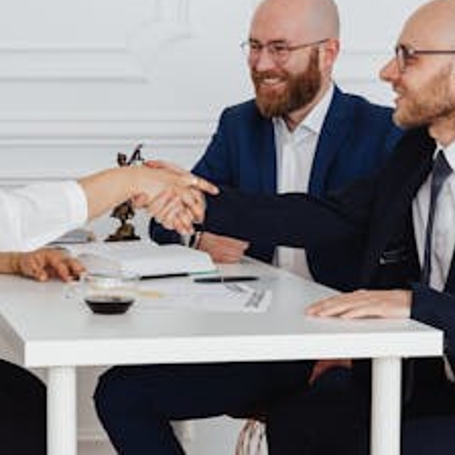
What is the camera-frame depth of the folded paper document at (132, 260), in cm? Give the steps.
Edges: (81, 262), (210, 256)
True span across the line of sight ≈ 24.9 cm
Span in the image = √((210 − 81)² + (262 − 256)²) = 129 px
Focal length ≈ 1520 px
Distance from the camera = focal length × true span / span in the image = 1520 × 24.9 / 129 = 293.4 cm
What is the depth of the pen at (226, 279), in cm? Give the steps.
Edges: (193, 279), (258, 278)
True span across the line of sight ≈ 12.4 cm
Span in the image = √((258 − 193)² + (279 − 278)²) = 65 px
Distance from the camera = focal length × true span / span in the image = 1520 × 12.4 / 65 = 290.0 cm
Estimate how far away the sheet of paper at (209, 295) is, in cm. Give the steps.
Edges: (131, 292), (271, 297)
True span across the line of sight ≈ 23.9 cm
Span in the image = √((271 − 131)² + (297 − 292)²) = 140 px
Distance from the camera = focal length × true span / span in the image = 1520 × 23.9 / 140 = 259.5 cm
